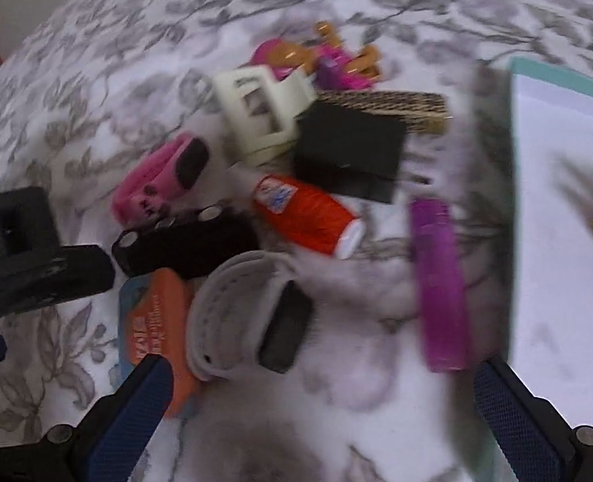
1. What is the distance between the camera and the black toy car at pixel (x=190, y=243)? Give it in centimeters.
Looks like 15.8 centimeters.
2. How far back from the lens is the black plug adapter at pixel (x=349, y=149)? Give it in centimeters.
Somewhere near 16.4 centimeters.
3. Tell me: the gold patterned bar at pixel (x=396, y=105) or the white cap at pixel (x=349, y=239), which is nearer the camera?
The white cap, it seems.
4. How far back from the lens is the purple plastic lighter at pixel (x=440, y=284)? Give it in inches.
5.8 inches.
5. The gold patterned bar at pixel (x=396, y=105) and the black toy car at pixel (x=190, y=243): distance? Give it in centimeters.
Just about 13.1 centimeters.
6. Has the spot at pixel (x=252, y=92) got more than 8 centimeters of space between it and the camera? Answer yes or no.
yes
